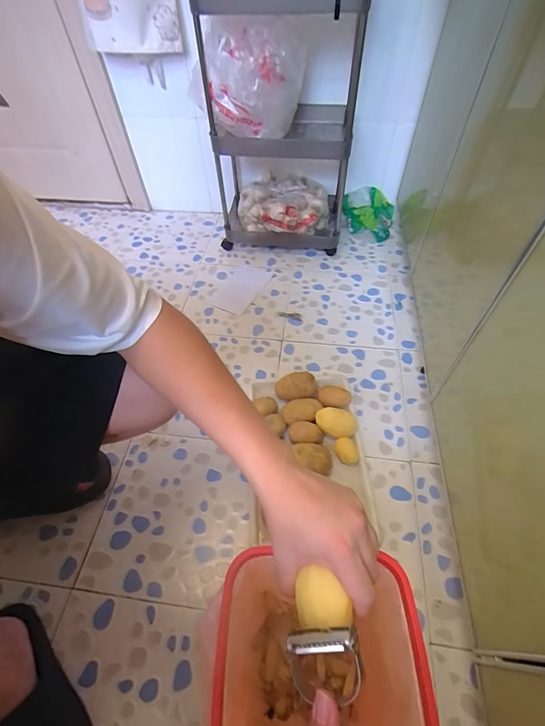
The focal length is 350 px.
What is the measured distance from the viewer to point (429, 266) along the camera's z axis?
3.717 feet

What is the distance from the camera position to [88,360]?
1.687 ft

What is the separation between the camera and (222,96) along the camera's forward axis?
804 millimetres

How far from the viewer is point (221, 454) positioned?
74.7 centimetres

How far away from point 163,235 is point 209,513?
3.098 ft

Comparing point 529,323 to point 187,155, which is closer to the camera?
point 529,323

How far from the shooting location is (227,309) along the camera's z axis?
3.310 ft

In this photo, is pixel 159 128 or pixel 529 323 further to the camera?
pixel 159 128

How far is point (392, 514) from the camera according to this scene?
674mm

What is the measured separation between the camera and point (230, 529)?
66.0cm

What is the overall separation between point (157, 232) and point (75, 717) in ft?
3.99

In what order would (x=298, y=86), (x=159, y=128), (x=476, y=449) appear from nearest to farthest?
1. (x=476, y=449)
2. (x=298, y=86)
3. (x=159, y=128)

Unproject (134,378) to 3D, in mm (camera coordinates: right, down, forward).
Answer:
(-173, 19, 439)

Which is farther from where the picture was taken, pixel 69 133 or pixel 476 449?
pixel 69 133

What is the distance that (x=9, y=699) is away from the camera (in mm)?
452

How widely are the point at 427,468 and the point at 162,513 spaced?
54.0 centimetres

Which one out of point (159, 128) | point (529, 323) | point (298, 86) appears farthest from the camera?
point (159, 128)

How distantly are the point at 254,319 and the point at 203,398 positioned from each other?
0.65 metres

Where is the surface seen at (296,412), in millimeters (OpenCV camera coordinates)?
(52, 105, 752)

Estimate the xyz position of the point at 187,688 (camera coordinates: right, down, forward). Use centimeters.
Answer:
(-12.8, 48.9, 52.6)

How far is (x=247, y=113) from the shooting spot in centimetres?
82.2

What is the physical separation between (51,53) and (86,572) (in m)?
1.27

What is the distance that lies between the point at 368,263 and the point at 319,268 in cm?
16.4
